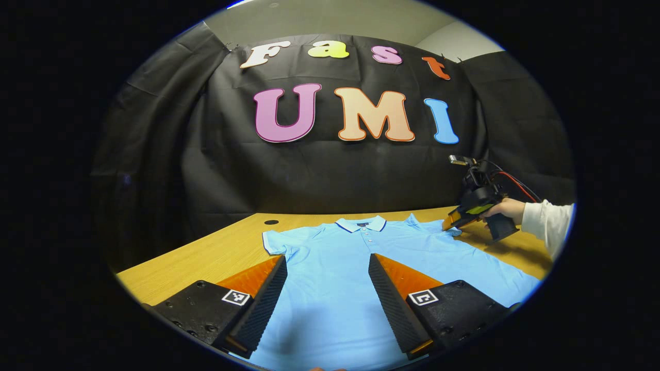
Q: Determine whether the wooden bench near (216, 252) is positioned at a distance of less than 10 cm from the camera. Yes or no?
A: no
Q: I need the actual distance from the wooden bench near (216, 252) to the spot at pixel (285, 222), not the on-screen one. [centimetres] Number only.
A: 30.1
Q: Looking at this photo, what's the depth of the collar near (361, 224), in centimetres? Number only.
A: 49.9
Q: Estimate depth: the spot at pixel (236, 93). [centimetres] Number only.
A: 59.5
